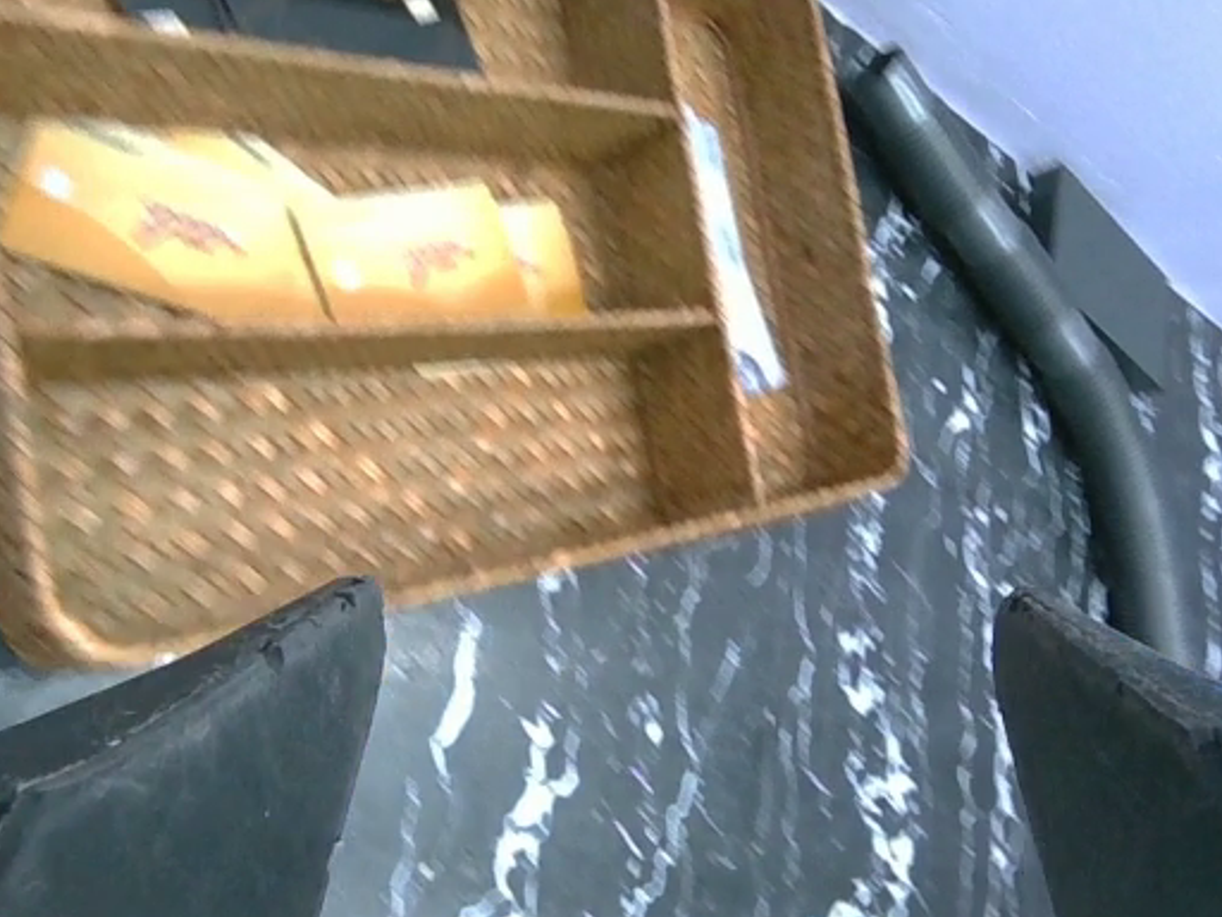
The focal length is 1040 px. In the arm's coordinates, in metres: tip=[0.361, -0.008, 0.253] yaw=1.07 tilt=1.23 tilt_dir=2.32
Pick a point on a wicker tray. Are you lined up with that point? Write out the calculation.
Wicker tray: at (215, 464)
Going straight down, the gripper lands at: (178, 664)
Offset right in the image: about 0.003 m
Offset up in the image: about 0.065 m
Image right, in the arm's axes = (cos(yaw), sin(yaw)) = (cos(1.07), sin(1.07)) = (0.480, 0.877)
Image up, in the arm's axes = (-sin(yaw), cos(yaw)) = (-0.877, 0.480)
Move = offset right * image right + offset up * image up = 0.003 * (0.480, 0.877) + 0.065 * (-0.877, 0.480) = (-0.056, 0.034) m
Target = tip + move = (0.361, -0.008) + (-0.056, 0.034) = (0.305, 0.026) m
Length of the move = sqrt((-0.056)^2 + 0.034^2) = 0.066 m
Lined up (within 0.02 m)? 0.066 >= 0.02, so no
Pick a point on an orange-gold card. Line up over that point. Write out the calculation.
Orange-gold card: at (139, 218)
Going straight down, the gripper lands at: (178, 664)
Offset right in the image: about -0.029 m
Offset up in the image: about 0.139 m
Image right, in the arm's axes = (cos(yaw), sin(yaw)) = (cos(1.07), sin(1.07)) = (0.480, 0.877)
Image up, in the arm's axes = (-sin(yaw), cos(yaw)) = (-0.877, 0.480)
Move = offset right * image right + offset up * image up = -0.029 * (0.480, 0.877) + 0.139 * (-0.877, 0.480) = (-0.136, 0.041) m
Target = tip + move = (0.361, -0.008) + (-0.136, 0.041) = (0.225, 0.033) m
Length of the move = sqrt((-0.136)^2 + 0.041^2) = 0.142 m
Lined up before moving (within 0.02 m)? 0.142 >= 0.02, so no
